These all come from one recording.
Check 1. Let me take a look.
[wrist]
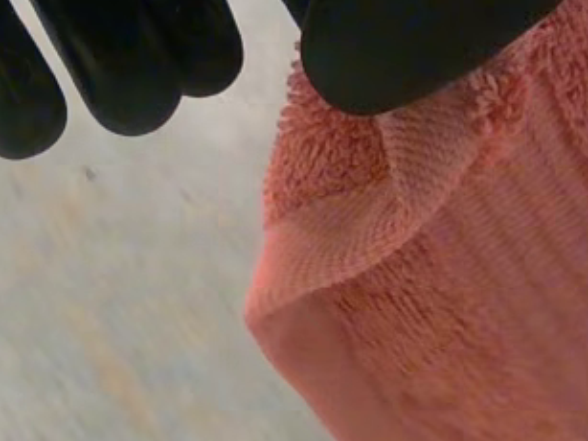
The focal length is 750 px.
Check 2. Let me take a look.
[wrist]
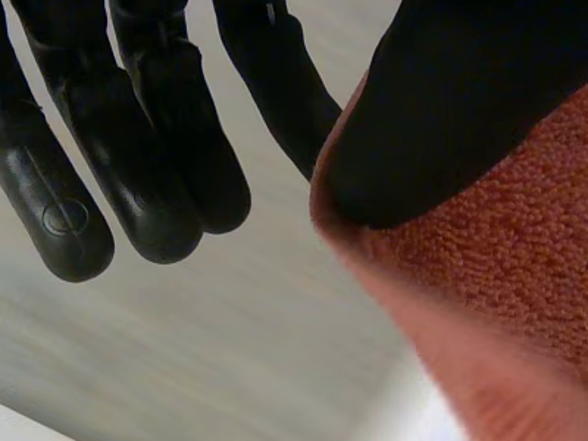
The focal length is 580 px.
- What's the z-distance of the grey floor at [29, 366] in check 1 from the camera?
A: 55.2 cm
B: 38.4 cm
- A
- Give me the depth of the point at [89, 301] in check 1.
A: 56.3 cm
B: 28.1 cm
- A
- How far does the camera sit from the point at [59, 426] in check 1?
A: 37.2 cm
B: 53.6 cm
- B
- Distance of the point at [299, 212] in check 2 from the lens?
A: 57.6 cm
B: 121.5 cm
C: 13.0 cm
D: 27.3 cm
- A
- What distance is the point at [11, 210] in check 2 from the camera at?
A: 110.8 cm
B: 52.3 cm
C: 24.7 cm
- B
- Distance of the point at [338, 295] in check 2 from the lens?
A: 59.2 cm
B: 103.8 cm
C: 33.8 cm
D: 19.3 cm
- A
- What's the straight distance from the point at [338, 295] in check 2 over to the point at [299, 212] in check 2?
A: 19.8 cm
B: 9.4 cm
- B
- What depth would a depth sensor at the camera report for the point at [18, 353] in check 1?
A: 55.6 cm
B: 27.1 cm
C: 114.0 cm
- A
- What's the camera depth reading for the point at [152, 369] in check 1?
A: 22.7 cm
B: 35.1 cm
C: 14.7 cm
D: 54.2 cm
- D
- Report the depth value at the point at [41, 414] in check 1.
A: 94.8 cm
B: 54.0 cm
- B
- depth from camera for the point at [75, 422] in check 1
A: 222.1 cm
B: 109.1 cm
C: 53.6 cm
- C
